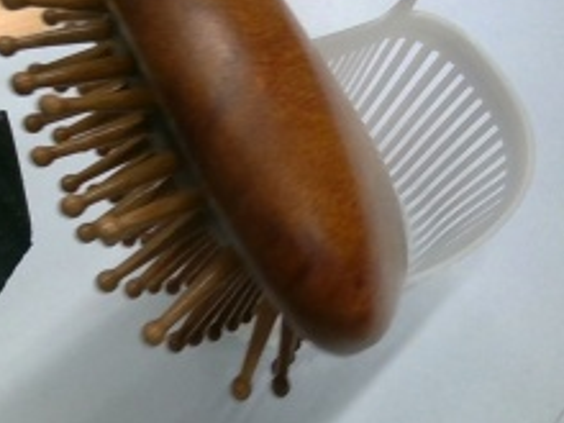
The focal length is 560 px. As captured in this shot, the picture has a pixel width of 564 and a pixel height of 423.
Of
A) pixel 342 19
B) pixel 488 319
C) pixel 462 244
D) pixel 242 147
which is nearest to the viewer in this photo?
pixel 242 147

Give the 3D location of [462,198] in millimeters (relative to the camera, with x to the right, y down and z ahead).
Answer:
(73, -5, 228)

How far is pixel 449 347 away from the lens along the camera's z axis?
267 millimetres

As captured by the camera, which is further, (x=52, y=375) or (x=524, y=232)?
(x=524, y=232)

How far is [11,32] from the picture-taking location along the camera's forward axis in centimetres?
28.8

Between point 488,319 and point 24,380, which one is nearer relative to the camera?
point 24,380

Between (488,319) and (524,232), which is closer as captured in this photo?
(488,319)

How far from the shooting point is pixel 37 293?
0.711 feet

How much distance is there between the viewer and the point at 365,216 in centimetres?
6.3

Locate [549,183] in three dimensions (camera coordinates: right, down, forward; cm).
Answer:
(16.4, -1.8, 34.5)

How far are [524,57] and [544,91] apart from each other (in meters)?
0.031

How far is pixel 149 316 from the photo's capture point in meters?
0.227

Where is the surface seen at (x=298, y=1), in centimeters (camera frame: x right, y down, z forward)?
(1.1, -13.6, 35.2)

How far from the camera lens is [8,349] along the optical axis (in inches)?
8.05

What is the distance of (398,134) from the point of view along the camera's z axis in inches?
10.08

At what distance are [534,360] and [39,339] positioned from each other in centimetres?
22.7

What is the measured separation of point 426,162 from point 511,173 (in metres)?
0.046

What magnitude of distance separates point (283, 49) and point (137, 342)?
0.597 feet

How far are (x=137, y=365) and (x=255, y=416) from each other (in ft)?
0.166

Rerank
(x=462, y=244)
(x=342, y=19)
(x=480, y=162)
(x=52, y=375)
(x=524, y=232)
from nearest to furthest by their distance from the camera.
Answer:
(x=462, y=244), (x=52, y=375), (x=480, y=162), (x=524, y=232), (x=342, y=19)

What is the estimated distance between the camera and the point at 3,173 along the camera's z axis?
81 millimetres

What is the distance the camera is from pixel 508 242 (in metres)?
0.310

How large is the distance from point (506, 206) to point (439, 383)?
10.5 cm
